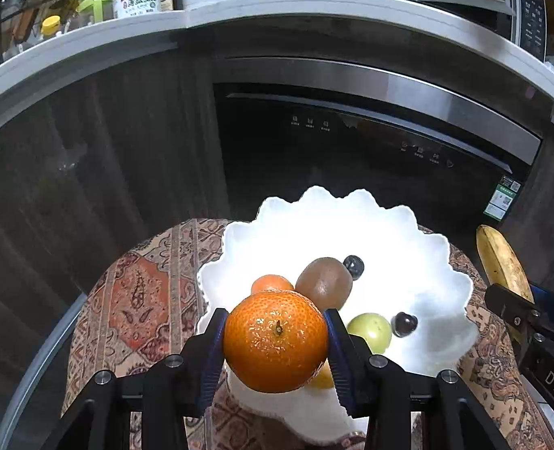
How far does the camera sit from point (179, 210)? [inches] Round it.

Roughly 21 inches.

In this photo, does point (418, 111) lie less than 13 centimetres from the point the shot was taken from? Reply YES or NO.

NO.

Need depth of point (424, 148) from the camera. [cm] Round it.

Roughly 34 centimetres.

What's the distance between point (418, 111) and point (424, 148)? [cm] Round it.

Roughly 6 centimetres.

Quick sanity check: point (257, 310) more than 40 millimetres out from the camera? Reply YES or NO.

YES.

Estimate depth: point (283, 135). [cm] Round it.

Roughly 45 centimetres.

